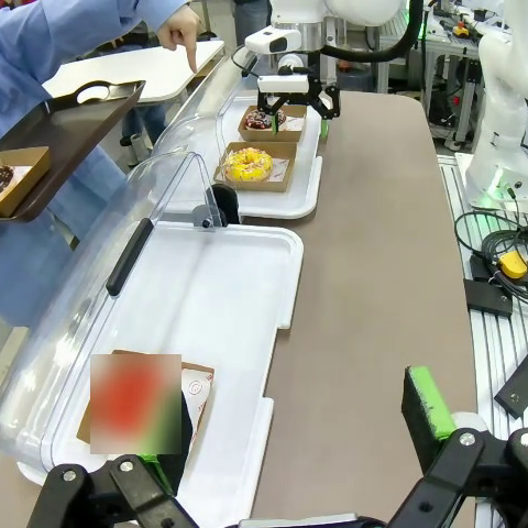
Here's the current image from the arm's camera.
> For the dark tray located at x=45, y=123 to come late in a sideways sweep across the picture, which side should the sweep start on, right or left?
right
> Because of the dark tray located at x=45, y=123, which side of the frame is the risky lane, right or left?
left
